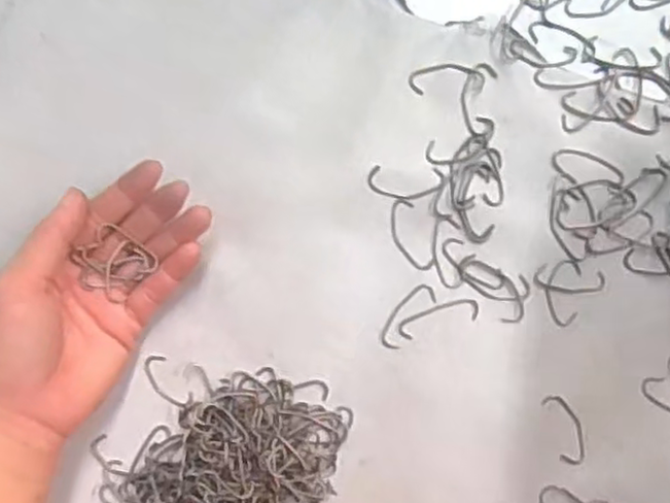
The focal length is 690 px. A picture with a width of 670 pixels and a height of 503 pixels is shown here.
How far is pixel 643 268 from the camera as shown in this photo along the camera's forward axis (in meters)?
0.35

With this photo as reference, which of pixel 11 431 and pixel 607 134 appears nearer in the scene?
pixel 11 431

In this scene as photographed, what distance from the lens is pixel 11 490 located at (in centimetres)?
29.8

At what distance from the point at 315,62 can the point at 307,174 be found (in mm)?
62

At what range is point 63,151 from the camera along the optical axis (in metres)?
0.37

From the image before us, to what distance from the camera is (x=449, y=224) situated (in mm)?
357

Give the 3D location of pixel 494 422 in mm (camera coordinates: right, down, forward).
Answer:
(80, 85, 349)

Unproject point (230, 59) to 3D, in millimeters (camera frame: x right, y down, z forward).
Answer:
(-57, -105, 379)

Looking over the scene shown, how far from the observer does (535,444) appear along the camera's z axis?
0.34 metres

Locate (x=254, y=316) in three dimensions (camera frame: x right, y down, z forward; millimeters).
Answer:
(-42, 34, 360)

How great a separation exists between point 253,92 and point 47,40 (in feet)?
0.38

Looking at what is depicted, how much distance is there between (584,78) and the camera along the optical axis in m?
0.36

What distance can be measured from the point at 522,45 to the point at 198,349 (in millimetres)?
232

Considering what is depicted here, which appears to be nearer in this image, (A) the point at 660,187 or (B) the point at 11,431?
(B) the point at 11,431

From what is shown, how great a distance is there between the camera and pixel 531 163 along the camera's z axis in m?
0.36

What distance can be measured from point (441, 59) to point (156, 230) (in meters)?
0.17

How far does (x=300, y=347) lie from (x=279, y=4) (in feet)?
0.61

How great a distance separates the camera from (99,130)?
0.38m

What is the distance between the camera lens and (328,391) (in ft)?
1.16

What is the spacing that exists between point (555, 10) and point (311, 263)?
0.18 metres

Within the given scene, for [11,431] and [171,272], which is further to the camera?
[171,272]
